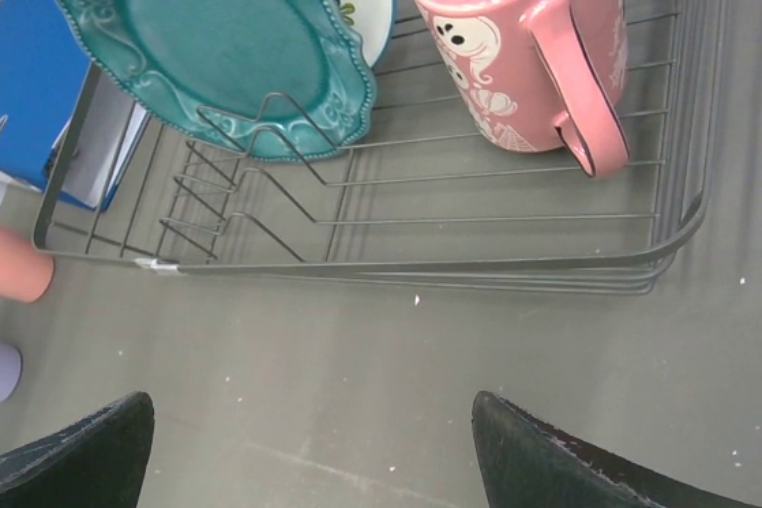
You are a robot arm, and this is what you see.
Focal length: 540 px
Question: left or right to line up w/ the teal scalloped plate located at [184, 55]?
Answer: Left

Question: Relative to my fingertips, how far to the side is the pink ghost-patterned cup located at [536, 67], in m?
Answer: 0.101 m right

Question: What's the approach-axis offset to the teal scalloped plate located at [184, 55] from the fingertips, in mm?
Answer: 293 mm

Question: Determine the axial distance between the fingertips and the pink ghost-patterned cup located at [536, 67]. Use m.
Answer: 0.169 m

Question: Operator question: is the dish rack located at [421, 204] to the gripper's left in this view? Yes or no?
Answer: No

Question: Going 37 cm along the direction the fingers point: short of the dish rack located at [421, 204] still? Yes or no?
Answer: No

